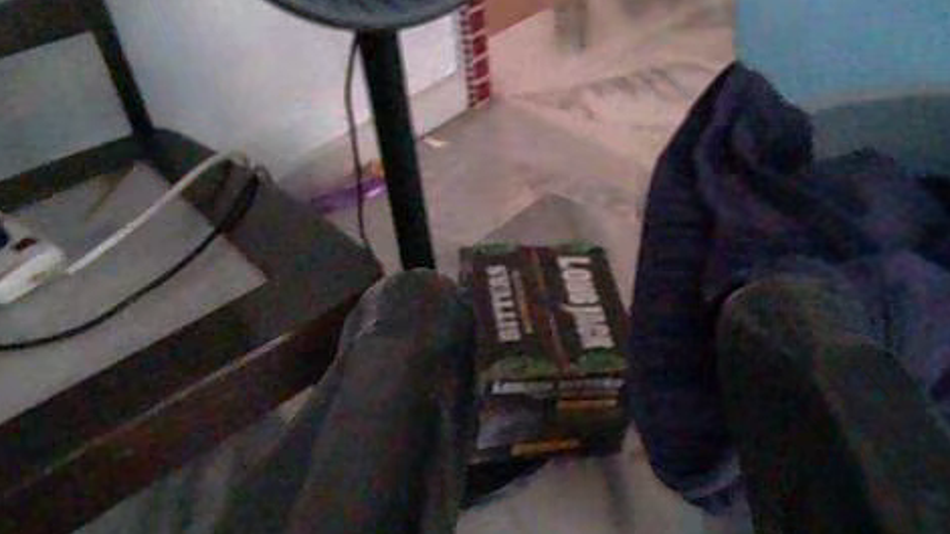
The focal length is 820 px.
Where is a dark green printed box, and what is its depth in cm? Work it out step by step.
Location: (542, 342)
Endpoints: (538, 247), (554, 455)
Size in the image = √((554 - 538)² + (455 - 247)²) = 209 px
True size ≈ 27.7 cm
Distance = focal length × true size / size in the image = 820 × 27.7 / 209 = 108.7 cm
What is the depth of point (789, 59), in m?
0.58
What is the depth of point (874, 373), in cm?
7.4
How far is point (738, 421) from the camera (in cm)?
9.6
